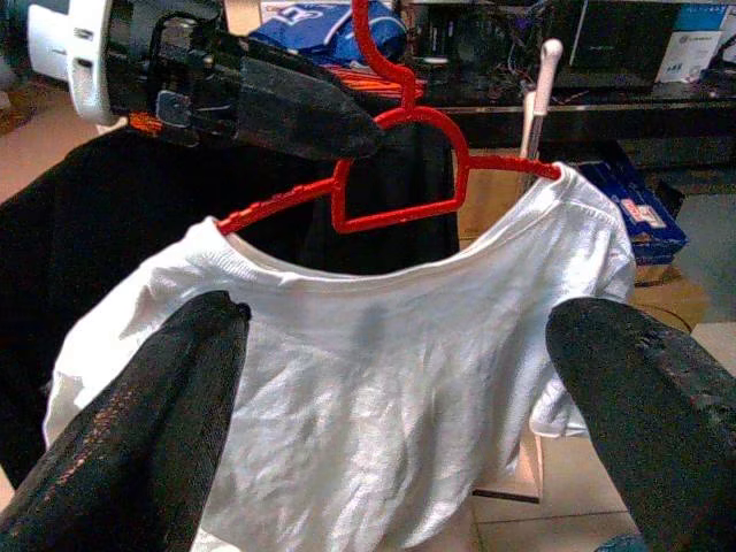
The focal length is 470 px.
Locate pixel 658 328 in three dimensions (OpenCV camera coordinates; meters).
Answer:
(0.051, 0.010, 0.080)

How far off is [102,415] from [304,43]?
115.3cm

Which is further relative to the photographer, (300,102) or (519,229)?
(519,229)

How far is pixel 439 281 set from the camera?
1.009 feet

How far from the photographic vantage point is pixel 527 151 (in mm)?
771

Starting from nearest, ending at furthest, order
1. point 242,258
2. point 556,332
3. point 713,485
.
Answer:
point 713,485
point 556,332
point 242,258

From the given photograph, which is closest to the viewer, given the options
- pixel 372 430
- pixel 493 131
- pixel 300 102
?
pixel 300 102

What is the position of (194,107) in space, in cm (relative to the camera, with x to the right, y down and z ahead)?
(-6.4, -6.2, 17.4)

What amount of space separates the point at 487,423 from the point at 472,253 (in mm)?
176

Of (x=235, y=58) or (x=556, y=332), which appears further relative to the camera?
(x=235, y=58)

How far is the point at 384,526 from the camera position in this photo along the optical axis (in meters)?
0.405

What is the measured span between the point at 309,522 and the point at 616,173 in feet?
3.379

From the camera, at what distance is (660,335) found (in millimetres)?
77

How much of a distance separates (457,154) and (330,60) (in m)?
0.919

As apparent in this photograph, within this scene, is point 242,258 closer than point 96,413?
No

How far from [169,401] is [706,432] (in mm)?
74

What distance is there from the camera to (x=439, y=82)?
928mm

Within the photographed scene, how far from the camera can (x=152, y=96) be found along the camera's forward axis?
6.98 inches

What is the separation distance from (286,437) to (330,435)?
3.4 cm

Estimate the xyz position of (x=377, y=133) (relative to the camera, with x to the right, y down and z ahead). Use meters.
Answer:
(0.005, -0.056, 0.186)

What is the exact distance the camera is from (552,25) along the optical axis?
810 millimetres

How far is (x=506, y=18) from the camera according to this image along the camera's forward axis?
0.950m

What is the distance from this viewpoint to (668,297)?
3.460ft
